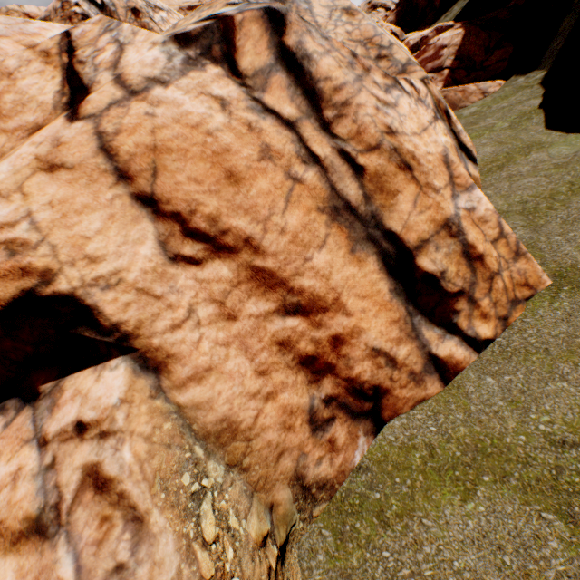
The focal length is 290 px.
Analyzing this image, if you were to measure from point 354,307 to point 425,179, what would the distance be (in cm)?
291

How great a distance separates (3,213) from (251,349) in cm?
359

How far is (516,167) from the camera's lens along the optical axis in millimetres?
9680

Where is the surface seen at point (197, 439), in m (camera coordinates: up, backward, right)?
(-1.97, -3.80, -1.22)

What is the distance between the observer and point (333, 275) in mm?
4910

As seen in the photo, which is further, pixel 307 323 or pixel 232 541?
pixel 307 323

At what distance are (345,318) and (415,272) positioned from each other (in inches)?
65.1

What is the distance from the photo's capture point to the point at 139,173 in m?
4.10

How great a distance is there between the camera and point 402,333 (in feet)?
17.2

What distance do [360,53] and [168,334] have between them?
7.98 metres

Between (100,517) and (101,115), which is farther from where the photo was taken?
(101,115)

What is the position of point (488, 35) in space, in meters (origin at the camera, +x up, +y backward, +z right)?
(15.98, -18.23, 12.45)

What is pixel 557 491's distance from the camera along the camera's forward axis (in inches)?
155

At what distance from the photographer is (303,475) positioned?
4.56 m

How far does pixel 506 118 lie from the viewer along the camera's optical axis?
1265 cm

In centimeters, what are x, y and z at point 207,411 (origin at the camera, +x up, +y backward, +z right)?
(-170, -405, -114)

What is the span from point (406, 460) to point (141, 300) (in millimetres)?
4747

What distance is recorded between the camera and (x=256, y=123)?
479 centimetres

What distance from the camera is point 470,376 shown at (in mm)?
5438

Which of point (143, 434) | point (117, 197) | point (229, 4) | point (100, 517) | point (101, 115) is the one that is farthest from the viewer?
point (229, 4)

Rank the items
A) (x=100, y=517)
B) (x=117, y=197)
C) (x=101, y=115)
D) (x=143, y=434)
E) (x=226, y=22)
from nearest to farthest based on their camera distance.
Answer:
(x=100, y=517), (x=143, y=434), (x=117, y=197), (x=101, y=115), (x=226, y=22)

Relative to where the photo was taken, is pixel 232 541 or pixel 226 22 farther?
pixel 226 22

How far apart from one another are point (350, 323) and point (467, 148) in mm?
5909
